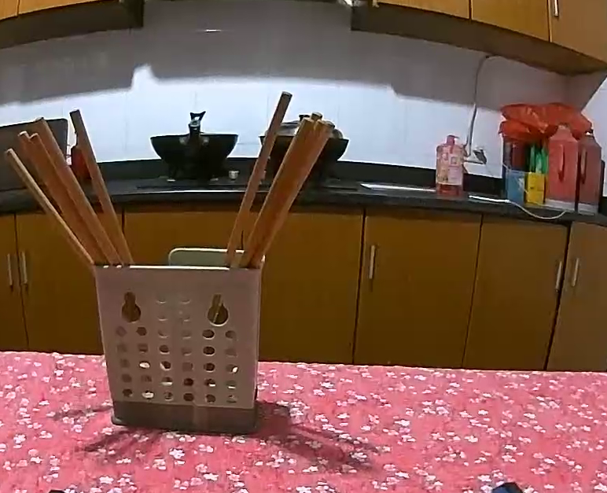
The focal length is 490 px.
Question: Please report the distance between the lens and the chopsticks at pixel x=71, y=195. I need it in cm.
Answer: 31.6

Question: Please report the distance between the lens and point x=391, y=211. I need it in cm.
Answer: 155.8

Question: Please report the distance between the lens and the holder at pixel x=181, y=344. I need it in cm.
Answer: 37.0

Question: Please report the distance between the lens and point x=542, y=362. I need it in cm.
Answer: 171.9

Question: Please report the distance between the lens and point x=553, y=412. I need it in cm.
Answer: 45.2

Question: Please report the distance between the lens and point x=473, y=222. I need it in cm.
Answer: 159.3

